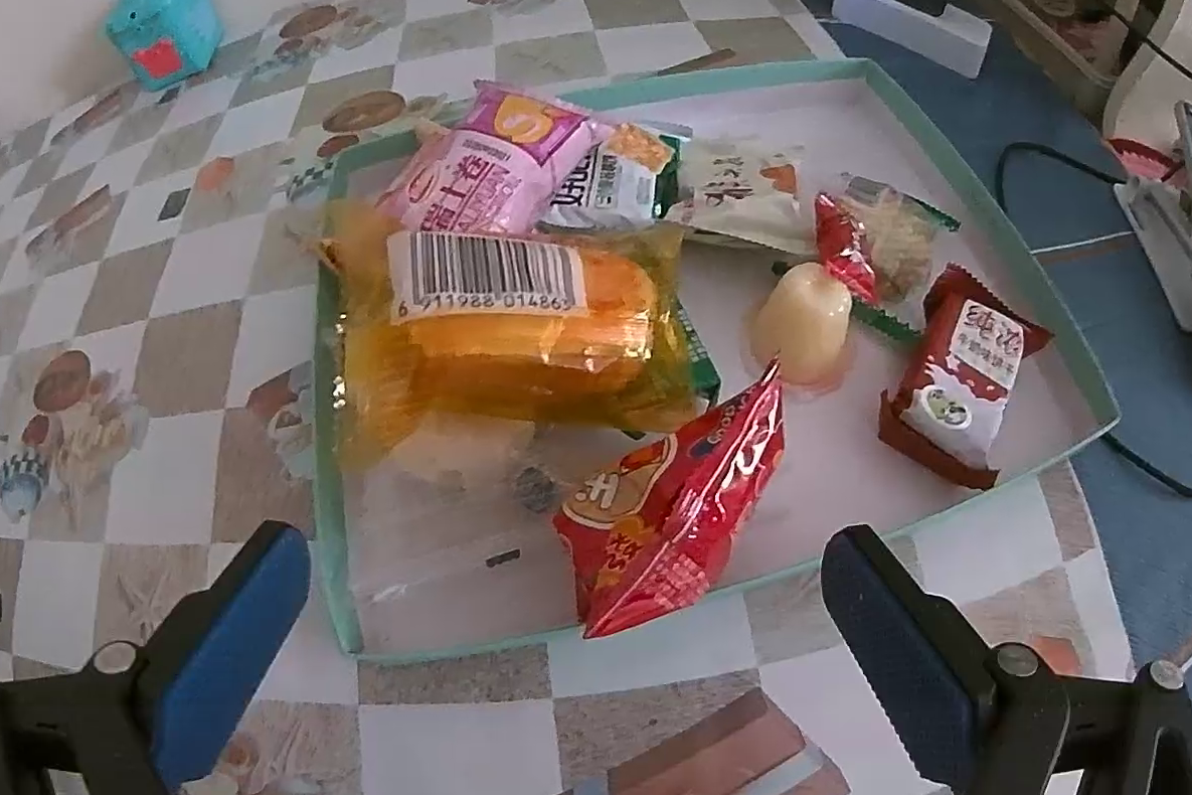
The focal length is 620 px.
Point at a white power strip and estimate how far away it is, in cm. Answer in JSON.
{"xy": [910, 24], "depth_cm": 32.8}
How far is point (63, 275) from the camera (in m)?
0.311
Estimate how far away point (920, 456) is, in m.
0.193
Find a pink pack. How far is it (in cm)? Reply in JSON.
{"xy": [489, 170], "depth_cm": 21.0}
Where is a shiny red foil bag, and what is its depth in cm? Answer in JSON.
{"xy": [679, 502], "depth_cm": 13.2}
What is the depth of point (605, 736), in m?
0.165
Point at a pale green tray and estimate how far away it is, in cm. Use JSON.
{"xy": [1031, 281], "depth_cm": 20.9}
